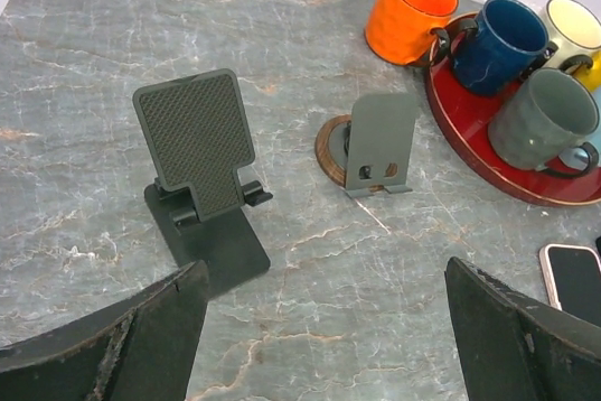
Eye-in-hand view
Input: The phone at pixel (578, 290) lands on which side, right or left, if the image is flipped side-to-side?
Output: left
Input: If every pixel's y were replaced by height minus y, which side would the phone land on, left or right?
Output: right
